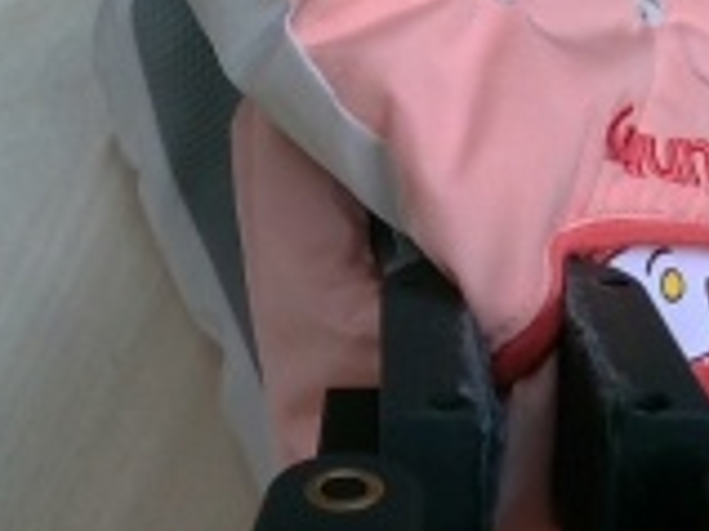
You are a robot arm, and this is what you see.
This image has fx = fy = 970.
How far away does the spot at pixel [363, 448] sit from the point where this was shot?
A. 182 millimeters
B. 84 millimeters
B. 84 millimeters
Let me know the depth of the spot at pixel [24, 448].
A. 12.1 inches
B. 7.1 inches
B. 7.1 inches
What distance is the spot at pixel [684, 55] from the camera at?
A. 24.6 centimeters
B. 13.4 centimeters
B. 13.4 centimeters
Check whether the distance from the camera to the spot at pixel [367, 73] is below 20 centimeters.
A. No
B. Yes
B. Yes
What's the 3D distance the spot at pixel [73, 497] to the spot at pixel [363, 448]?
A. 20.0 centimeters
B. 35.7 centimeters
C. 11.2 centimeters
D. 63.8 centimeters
C. 11.2 centimeters
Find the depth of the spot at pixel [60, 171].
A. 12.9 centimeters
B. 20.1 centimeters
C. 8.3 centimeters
B. 20.1 centimeters
